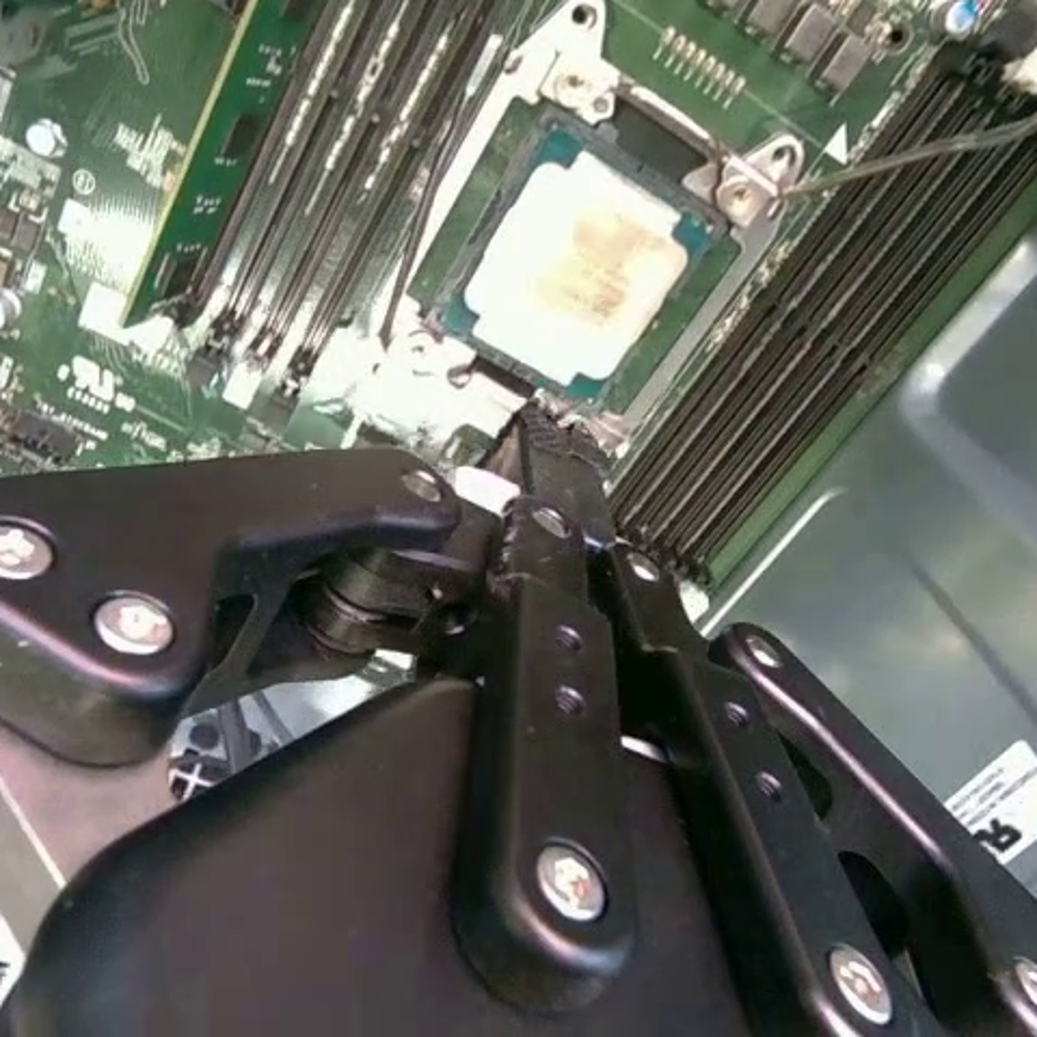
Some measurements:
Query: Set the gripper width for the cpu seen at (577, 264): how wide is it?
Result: I'd say 4.2 cm.
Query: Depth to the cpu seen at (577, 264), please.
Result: Maybe 20.2 cm.
